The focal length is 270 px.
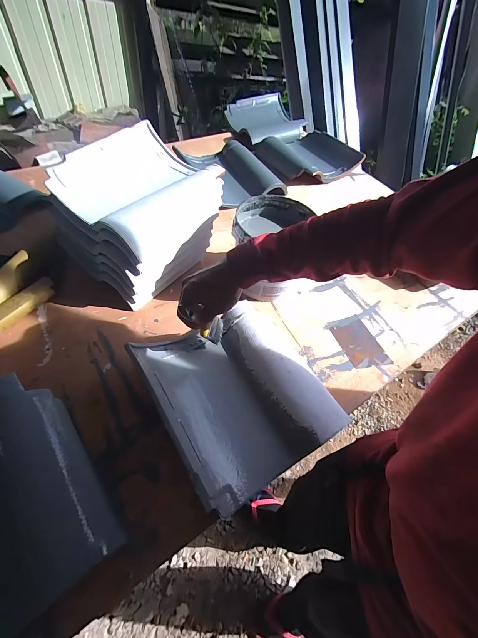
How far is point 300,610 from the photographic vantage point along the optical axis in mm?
869

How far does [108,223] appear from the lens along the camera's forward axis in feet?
1.687

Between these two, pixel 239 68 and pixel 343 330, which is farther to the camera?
pixel 239 68

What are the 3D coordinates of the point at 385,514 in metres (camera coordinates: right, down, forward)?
(0.222, 0.297, 0.409)

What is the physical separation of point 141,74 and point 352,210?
1.865m

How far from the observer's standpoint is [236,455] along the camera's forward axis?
1.498 ft

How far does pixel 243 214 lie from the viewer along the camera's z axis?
649 mm

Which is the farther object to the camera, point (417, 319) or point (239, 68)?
point (239, 68)

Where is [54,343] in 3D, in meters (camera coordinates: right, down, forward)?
(-0.389, 0.051, 0.567)

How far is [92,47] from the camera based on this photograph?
1389 millimetres

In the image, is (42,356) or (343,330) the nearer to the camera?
(42,356)

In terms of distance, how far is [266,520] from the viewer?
907 millimetres

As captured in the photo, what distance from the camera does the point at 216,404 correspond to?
50.0cm

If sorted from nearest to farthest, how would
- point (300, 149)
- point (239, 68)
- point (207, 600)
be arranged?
point (207, 600) < point (300, 149) < point (239, 68)

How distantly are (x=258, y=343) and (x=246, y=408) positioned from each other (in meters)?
0.127

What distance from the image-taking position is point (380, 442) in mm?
482

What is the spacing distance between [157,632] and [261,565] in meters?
0.382

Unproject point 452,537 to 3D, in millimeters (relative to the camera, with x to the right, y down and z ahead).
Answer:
(187, 191, 235)

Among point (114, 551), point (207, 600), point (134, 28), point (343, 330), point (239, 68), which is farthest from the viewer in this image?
point (239, 68)

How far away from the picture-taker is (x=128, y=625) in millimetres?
865

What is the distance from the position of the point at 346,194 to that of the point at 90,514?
1341 millimetres

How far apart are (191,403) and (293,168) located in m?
1.078

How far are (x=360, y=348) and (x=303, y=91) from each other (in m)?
1.643
